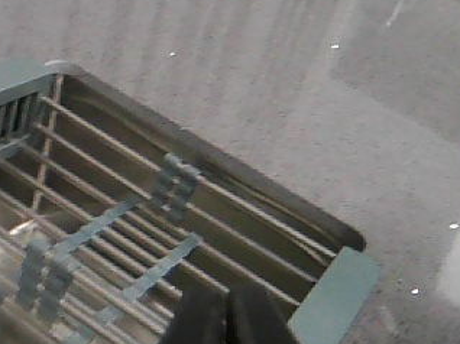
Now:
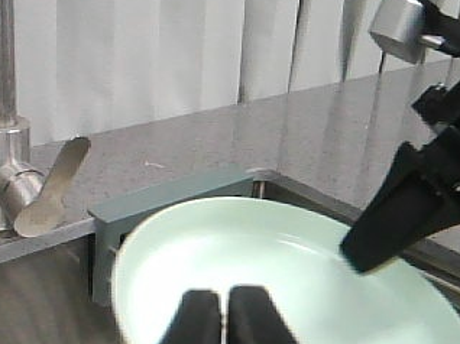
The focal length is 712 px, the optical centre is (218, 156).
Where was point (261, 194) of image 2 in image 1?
[58, 88]
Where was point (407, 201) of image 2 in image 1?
moved
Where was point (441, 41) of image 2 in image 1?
moved
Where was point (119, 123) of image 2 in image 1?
out of view
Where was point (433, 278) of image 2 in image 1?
[236, 197]
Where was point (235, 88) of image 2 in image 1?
out of view
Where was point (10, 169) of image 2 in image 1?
out of view
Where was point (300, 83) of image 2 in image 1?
out of view
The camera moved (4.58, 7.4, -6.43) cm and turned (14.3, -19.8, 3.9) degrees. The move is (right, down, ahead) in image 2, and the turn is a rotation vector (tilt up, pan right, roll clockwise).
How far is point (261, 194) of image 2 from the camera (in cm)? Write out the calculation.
In image 1: (58, 88)
Lens distortion: small
Without the rotation = (58, 88) rotated by (-14.3, 19.8, -3.9) degrees = (310, 271)
Shift in y = 271 − 194 = 77 px
Pixels from centre = 271 − 156 = 115 px
Depth = (focal length × move down − pixels from centre × move ahead) / shift = (712 × 7.4 − 115 × (-6.43)) / 77 = (5268.8 − (-739.45)) / 77 = 6008.25 / 77 = 78.0 cm
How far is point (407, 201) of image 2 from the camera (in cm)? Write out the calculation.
In image 1: it moved, so can't triangulate
Depth ≈ 39.3 cm
